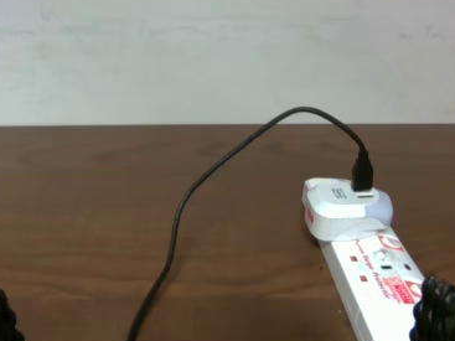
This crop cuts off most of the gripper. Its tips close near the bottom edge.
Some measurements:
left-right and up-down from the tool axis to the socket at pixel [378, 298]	right 4.9 inches / down 4.9 inches
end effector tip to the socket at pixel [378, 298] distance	9.3 inches
